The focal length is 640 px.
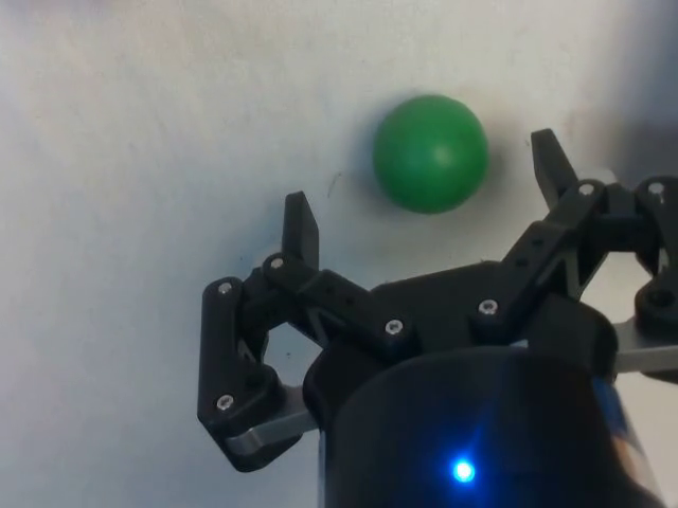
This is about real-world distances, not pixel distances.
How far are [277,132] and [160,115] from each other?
46mm

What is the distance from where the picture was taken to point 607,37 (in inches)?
9.57

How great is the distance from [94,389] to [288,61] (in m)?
0.206

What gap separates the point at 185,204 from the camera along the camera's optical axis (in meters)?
0.279

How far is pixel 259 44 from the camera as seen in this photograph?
24.0 cm

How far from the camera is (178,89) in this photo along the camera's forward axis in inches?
9.80

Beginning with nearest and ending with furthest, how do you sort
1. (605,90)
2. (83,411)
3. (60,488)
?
(605,90) → (83,411) → (60,488)

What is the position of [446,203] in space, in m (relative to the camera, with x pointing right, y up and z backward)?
(0.040, 0.023, -0.241)

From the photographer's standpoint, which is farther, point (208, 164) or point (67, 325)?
point (67, 325)

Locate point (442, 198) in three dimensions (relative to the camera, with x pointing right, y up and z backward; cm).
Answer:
(3.7, 2.5, -23.8)

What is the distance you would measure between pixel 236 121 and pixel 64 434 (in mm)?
217

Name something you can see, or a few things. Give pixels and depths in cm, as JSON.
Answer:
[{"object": "white cloth", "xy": [127, 127], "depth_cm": 25.8}, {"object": "small green ball", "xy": [430, 152], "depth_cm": 22.8}]

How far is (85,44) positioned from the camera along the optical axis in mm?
238

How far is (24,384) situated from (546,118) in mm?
287

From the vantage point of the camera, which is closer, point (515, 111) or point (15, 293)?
point (515, 111)

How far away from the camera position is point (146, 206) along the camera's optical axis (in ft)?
0.915

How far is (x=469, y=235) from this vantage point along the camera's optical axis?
0.294m

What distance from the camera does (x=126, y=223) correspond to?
0.283 metres
